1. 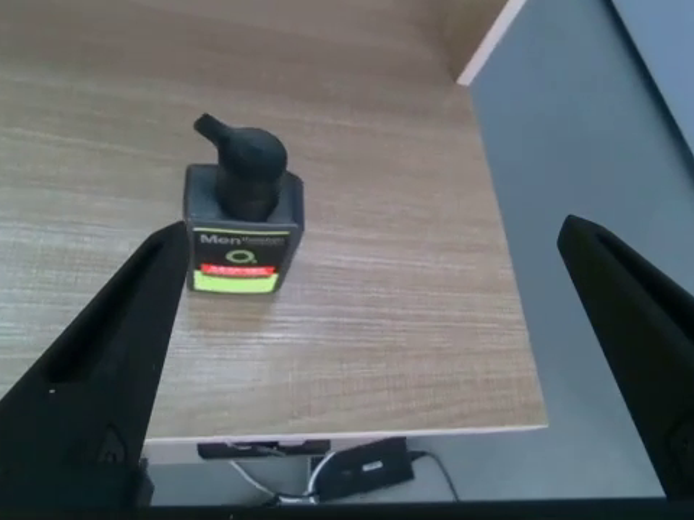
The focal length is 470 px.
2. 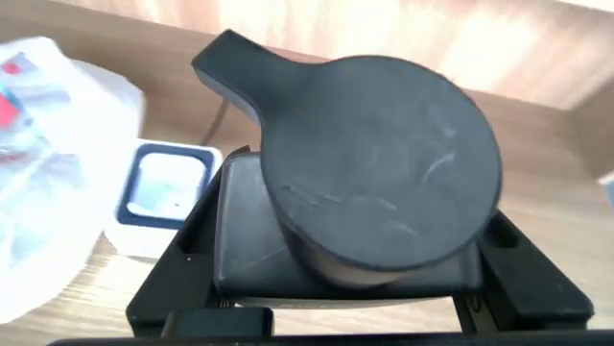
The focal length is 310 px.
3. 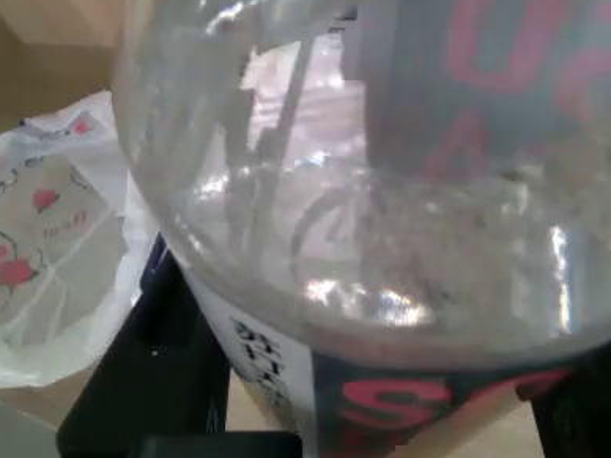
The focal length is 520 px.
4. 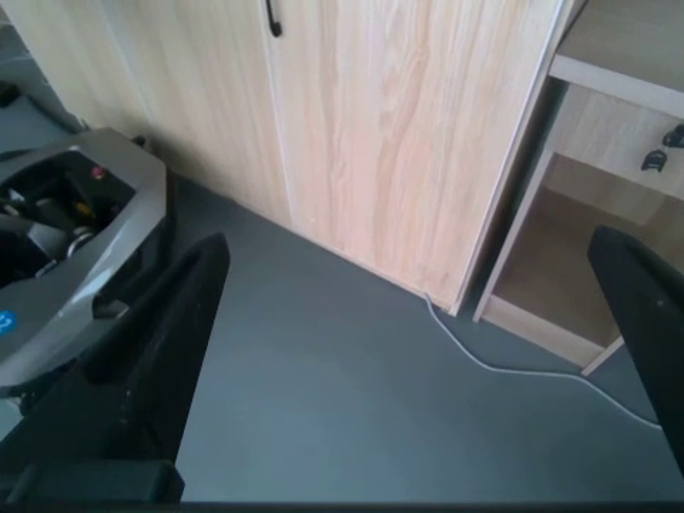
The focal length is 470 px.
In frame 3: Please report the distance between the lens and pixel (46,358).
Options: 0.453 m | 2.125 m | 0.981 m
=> 0.453 m
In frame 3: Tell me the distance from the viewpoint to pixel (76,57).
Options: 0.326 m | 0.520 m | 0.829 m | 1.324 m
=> 0.829 m
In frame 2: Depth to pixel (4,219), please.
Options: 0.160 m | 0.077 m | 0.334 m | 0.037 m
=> 0.334 m
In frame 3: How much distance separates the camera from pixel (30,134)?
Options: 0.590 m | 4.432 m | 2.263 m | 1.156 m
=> 0.590 m
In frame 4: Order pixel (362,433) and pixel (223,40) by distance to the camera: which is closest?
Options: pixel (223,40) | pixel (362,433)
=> pixel (223,40)
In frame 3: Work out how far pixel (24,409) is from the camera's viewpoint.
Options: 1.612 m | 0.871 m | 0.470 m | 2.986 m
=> 0.470 m
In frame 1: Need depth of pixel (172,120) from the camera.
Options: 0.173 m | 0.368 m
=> 0.368 m
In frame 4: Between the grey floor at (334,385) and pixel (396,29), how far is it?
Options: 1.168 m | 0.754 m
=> 0.754 m
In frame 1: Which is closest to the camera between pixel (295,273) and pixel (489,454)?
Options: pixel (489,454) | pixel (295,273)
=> pixel (295,273)
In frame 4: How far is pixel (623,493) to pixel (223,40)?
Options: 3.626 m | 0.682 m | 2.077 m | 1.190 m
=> 1.190 m
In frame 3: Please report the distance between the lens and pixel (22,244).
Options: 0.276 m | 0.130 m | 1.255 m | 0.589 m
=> 0.589 m
